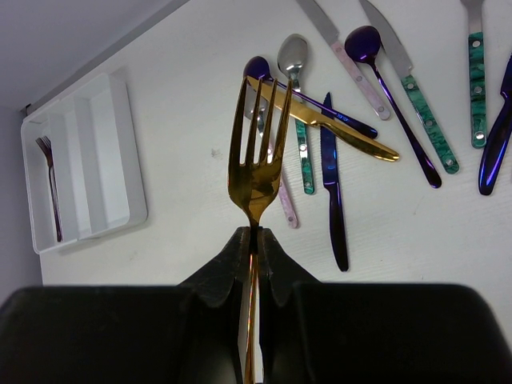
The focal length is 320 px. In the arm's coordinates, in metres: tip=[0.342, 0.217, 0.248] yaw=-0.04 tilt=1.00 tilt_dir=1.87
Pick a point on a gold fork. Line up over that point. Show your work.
Gold fork: pixel (254, 182)
Spot straight below the gripper: (354, 220)
Gap right in the image ≈ 0.001 m
Gap up in the image ≈ 0.024 m
Image right, in the arm's axes = (cos(yaw), sin(yaw)) = (cos(-0.04), sin(-0.04)) = (0.999, -0.040)
Image up, in the arm's axes = (-sin(yaw), cos(yaw)) = (0.040, 0.999)
Move = gap right · image right + gap up · image up = 0.001 · (0.999, -0.040) + 0.024 · (0.040, 0.999) = (0.002, 0.024) m
New position = tip + move = (0.342, 0.217) + (0.002, 0.024) = (0.344, 0.241) m
Distance to move = √(0.002² + 0.024²) = 0.024 m
Lined up already (within 0.02 m)? 0.024 ≥ 0.02, so no
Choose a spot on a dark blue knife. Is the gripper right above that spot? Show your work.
Dark blue knife: pixel (334, 192)
Spot straight below the gripper: (354, 220)
Gap right in the image ≈ -0.021 m
Gap up in the image ≈ 0.033 m
Image right, in the arm's axes = (cos(yaw), sin(yaw)) = (cos(-0.04), sin(-0.04)) = (0.999, -0.040)
Image up, in the arm's axes = (-sin(yaw), cos(yaw)) = (0.040, 0.999)
Move = gap right · image right + gap up · image up = -0.021 · (0.999, -0.040) + 0.033 · (0.040, 0.999) = (-0.020, 0.034) m
New position = tip + move = (0.342, 0.217) + (-0.020, 0.034) = (0.322, 0.251) m
Distance to move = √((-0.020)² + 0.034²) = 0.039 m
Lined up (within 0.02 m)? 0.039 ≥ 0.02, so no
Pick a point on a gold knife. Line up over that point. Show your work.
Gold knife: pixel (320, 120)
Spot straight below the gripper: (354, 220)
Gap right in the image ≈ -0.035 m
Gap up in the image ≈ 0.120 m
Image right, in the arm's axes = (cos(yaw), sin(yaw)) = (cos(-0.04), sin(-0.04)) = (0.999, -0.040)
Image up, in the arm's axes = (-sin(yaw), cos(yaw)) = (0.040, 0.999)
Move = gap right · image right + gap up · image up = -0.035 · (0.999, -0.040) + 0.120 · (0.040, 0.999) = (-0.030, 0.121) m
New position = tip + move = (0.342, 0.217) + (-0.030, 0.121) = (0.312, 0.338) m
Distance to move = √((-0.030)² + 0.121²) = 0.125 m
Lined up already (within 0.02 m)? 0.125 ≥ 0.02, so no
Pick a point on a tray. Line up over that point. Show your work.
Tray: pixel (120, 159)
Spot straight below the gripper: (354, 220)
Gap right in the image ≈ -0.349 m
Gap up in the image ≈ 0.093 m
Image right, in the arm's axes = (cos(yaw), sin(yaw)) = (cos(-0.04), sin(-0.04)) = (0.999, -0.040)
Image up, in the arm's axes = (-sin(yaw), cos(yaw)) = (0.040, 0.999)
Move = gap right · image right + gap up · image up = -0.349 · (0.999, -0.040) + 0.093 · (0.040, 0.999) = (-0.345, 0.107) m
New position = tip + move = (0.342, 0.217) + (-0.345, 0.107) = (-0.003, 0.324) m
Distance to move = √((-0.345)² + 0.107²) = 0.361 m
Lined up already (within 0.02 m)? 0.361 ≥ 0.02, so no
